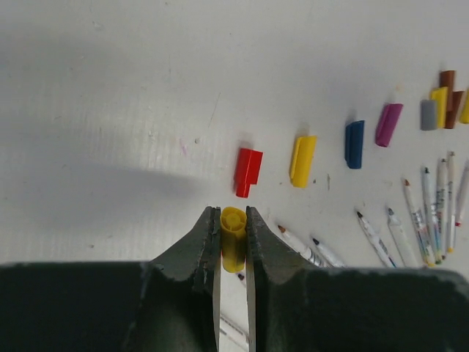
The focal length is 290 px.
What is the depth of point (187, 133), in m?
0.181
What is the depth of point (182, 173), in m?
0.184
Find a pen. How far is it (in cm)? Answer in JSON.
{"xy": [382, 251], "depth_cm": 29.5}
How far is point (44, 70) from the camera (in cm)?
14.1
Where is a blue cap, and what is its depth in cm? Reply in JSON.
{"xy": [354, 130], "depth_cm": 24.3}
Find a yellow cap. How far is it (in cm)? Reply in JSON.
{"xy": [305, 144], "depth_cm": 21.9}
